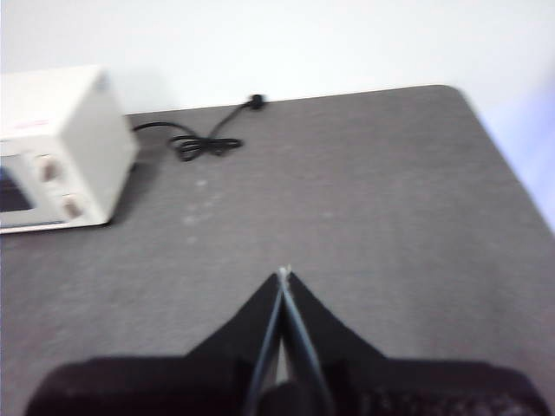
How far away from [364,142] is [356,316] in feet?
1.251

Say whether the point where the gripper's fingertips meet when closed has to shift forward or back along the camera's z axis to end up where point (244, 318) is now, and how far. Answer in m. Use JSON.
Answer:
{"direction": "back", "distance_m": 0.039}

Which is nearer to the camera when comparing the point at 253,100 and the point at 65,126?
the point at 65,126

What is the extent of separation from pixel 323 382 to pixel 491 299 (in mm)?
522

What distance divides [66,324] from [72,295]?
0.156 ft

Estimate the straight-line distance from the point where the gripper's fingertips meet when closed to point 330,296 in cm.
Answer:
42.0

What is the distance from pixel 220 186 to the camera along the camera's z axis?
714 millimetres

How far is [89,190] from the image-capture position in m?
0.586

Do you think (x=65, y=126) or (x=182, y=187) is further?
(x=182, y=187)

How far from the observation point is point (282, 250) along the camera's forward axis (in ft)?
1.973

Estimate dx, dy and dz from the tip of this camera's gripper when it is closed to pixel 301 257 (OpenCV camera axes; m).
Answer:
(0.026, 0.051, 0.454)

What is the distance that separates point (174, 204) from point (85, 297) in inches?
8.06

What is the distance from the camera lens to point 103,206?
0.624 m

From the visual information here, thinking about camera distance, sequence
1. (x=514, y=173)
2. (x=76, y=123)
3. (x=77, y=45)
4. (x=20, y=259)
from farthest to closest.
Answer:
(x=77, y=45)
(x=514, y=173)
(x=20, y=259)
(x=76, y=123)

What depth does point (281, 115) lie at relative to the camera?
0.868 m

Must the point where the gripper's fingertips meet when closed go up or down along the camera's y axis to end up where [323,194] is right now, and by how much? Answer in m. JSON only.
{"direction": "up", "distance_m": 0.047}

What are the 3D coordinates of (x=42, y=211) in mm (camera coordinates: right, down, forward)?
(-373, 8, 605)

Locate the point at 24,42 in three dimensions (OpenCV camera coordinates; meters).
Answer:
(-0.521, -0.331, 0.783)

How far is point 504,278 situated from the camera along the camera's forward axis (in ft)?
1.754

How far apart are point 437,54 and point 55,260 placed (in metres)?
0.838

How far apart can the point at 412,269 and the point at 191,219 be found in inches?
14.23

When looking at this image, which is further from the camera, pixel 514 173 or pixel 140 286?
pixel 514 173

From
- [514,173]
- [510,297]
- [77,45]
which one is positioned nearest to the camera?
[510,297]

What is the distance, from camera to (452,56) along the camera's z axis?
2.806 ft

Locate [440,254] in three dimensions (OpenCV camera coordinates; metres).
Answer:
(0.226, 0.069, 0.571)

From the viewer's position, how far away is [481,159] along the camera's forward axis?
2.333ft

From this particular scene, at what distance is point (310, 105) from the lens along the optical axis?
2.917ft
